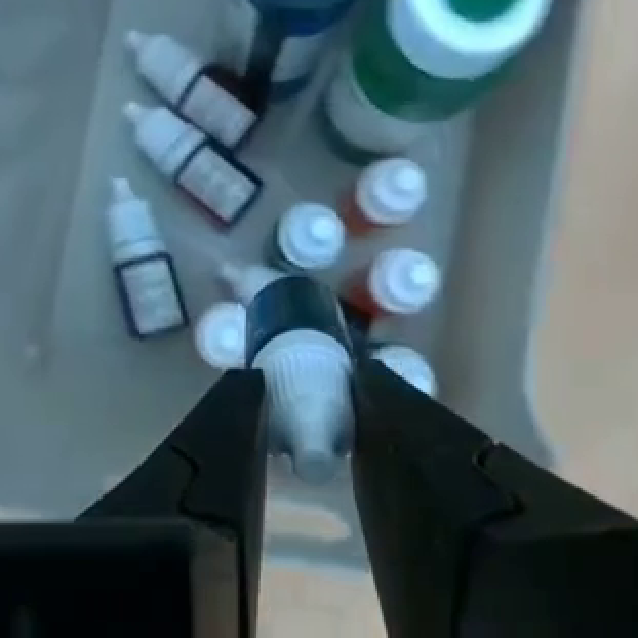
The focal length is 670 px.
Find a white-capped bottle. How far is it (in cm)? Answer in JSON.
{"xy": [308, 238], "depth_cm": 17.9}
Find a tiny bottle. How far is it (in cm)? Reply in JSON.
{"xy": [200, 87], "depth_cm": 20.0}
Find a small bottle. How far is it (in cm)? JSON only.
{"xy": [200, 165], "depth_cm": 19.6}
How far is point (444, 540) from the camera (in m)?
0.07
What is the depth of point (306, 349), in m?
0.10
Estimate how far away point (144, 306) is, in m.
0.20
